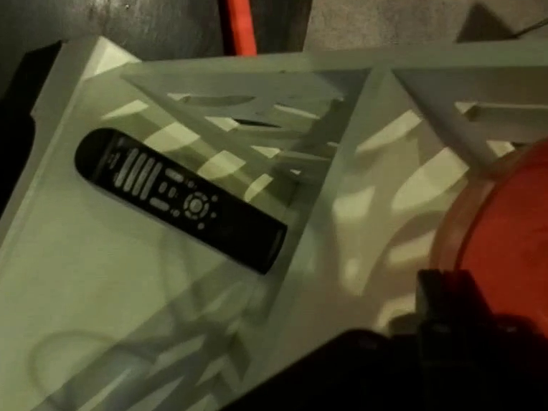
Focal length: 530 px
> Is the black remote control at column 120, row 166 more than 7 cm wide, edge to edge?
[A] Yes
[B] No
[B] No
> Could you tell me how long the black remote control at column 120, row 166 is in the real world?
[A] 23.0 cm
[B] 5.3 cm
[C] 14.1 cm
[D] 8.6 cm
[A] 23.0 cm
